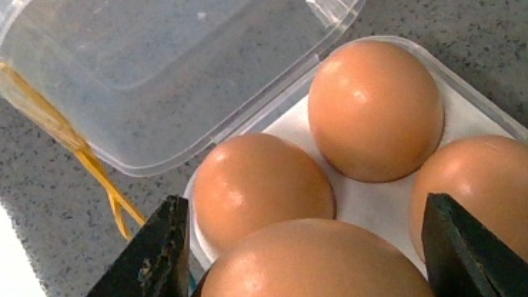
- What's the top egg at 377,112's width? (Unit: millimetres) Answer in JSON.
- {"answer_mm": 41}
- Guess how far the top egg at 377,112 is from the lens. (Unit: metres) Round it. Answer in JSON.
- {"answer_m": 0.17}
